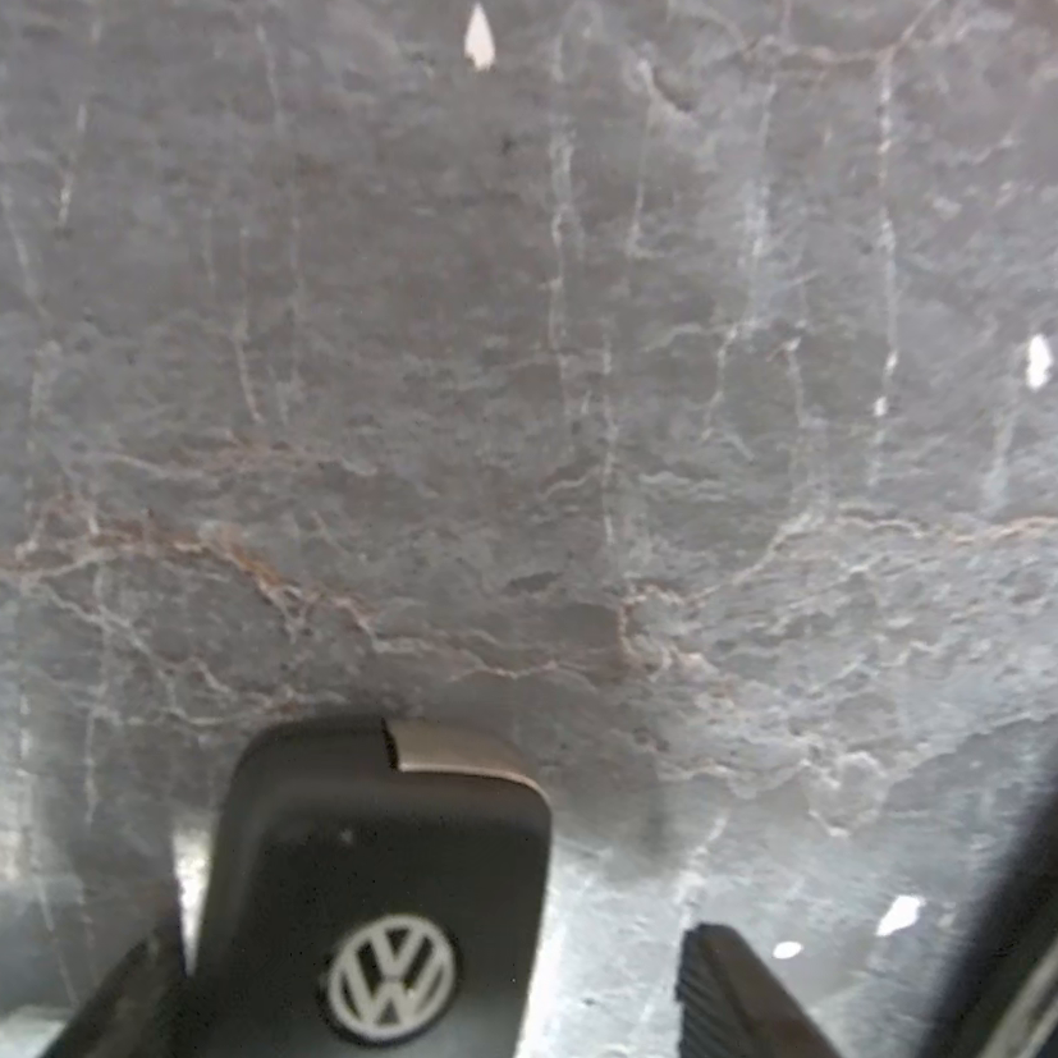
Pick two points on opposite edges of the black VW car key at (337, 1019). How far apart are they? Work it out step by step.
Real size ~ 3.3 cm
Opposite edges: (188, 993), (513, 1050)
Size in pixels = sqrt((513 - 188)**2 + (1050 - 993)**2) = 330 px
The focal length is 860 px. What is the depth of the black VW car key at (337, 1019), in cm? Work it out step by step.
Distance = focal length * real size / size in pixels = 860 * 3.3 / 330 = 8.6 cm
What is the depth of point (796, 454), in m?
0.094
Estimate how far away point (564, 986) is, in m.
0.103
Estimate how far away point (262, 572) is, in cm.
8.5
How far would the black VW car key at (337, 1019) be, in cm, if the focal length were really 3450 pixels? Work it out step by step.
Distance = focal length * real size / size in pixels = 3450 * 3.3 / 330 = 34.5 cm
